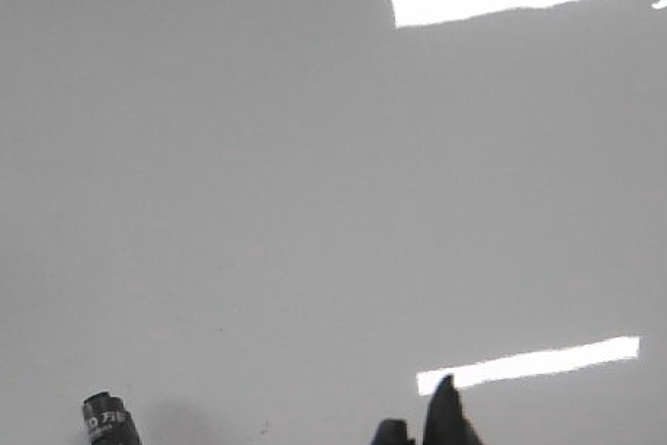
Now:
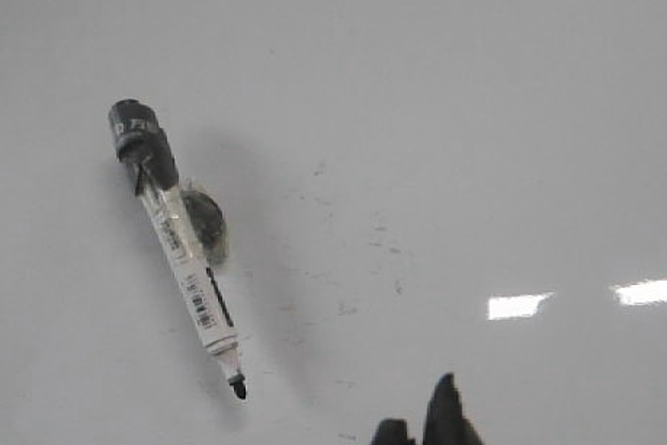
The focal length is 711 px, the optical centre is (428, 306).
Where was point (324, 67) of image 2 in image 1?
[266, 340]
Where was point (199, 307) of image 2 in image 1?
out of view
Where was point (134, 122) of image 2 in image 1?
[106, 416]
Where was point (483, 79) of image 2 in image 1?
[399, 342]
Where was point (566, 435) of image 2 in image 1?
out of view
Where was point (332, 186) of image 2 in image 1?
[277, 443]
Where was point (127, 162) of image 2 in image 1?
out of view
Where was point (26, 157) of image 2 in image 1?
[3, 436]
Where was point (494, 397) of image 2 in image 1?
out of view
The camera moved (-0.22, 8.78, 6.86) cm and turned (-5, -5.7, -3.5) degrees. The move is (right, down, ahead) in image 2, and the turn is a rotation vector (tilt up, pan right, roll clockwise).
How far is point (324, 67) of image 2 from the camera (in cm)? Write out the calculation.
Match in image 1: (266, 340)
Lens distortion: small
Without the rotation = (266, 340) rotated by (5, 5.7, 3.5) degrees = (339, 270)
Parallax in y = 270 - 67 = 203 px
Pixels from centre = 270 - 306 = -36 px
Depth = (focal length * move down - pixels from centre * move ahead) / parallax = (711 * 8.78 - (-36) * 6.86) / 203 = (6242.58 - (-246.96)) / 203 = 6489.54 / 203 = 32.0 cm
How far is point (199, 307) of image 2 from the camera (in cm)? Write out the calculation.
Match in image 1: out of view, so can't triangulate
Depth by eye ≈ 29.1 cm
